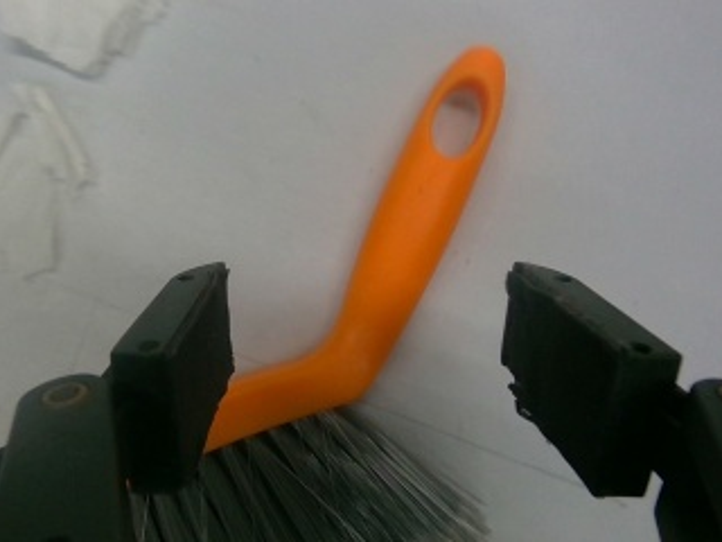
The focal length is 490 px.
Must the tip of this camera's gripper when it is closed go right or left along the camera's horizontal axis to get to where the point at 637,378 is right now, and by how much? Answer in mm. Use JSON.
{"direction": "right", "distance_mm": 38}

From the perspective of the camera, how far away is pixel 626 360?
2.76 inches

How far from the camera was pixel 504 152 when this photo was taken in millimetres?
163

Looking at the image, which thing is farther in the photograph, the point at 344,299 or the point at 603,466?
the point at 344,299

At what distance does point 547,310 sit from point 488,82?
0.090 m

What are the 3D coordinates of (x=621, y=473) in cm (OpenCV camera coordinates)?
(3.8, 3.0, 7.4)

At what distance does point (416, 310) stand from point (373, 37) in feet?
0.299

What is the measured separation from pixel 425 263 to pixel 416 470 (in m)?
0.067

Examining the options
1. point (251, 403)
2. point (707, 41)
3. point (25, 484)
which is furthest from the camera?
point (707, 41)

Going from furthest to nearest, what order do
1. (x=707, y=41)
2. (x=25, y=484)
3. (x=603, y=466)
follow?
1. (x=707, y=41)
2. (x=603, y=466)
3. (x=25, y=484)

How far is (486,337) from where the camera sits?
0.162 meters

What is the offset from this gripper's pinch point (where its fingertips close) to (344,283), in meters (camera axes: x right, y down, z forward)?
(-0.006, -0.002, 0.049)

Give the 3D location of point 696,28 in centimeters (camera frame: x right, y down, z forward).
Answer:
(10.7, -7.8, 16.4)

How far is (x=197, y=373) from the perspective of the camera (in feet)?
0.255

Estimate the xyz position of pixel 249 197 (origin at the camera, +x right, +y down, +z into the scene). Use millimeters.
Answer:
(-37, -24, 162)

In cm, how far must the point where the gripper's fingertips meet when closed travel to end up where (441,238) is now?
4.9

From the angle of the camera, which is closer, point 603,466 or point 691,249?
point 603,466

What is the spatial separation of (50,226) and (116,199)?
0.025m

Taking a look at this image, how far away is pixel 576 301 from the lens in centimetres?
8.5

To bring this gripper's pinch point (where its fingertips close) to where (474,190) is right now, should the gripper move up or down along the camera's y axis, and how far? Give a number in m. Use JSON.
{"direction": "up", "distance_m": 0.032}

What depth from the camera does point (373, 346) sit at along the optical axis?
5.93 inches

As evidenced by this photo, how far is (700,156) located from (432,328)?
0.101m

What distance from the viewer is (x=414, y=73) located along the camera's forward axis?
163 mm

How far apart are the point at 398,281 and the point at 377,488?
0.067 meters

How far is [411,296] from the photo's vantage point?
15.2 centimetres

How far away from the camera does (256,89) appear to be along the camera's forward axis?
0.162 meters
